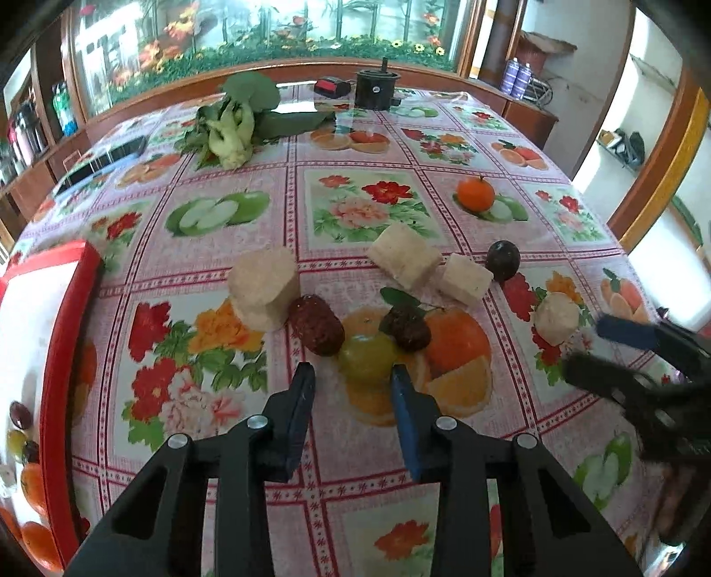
Cropping away the upper part of the picture bit by bit, which of the orange tangerine at (476,193) or the green grape at (368,357) is the last to remain?
[A] the green grape
[B] the orange tangerine
A

Measuring in pixels up from the bottom edge of the photo, is the green grape at (368,357) at a greater height than the orange tangerine at (476,193)?
[A] yes
[B] no
B

In a mirror-image copy of this picture, where would the green grape at (368,357) be relative to the dark round fruit at (502,260): right or left?
[A] right
[B] left
A

Cutting a taut straight cable from the camera to each object, which object, the orange tangerine at (476,193) or the green grape at (368,357), gets the shorter cable?
[A] the orange tangerine
[B] the green grape
B

If the green grape at (368,357) and the orange tangerine at (476,193) swapped places, would the green grape at (368,357) look smaller to the camera afterward?
[A] no
[B] yes
B

From the camera's viewpoint, should the green grape at (368,357) be moved left or right to close the sideways gap to the dark round fruit at (502,260)?
[A] right
[B] left
A

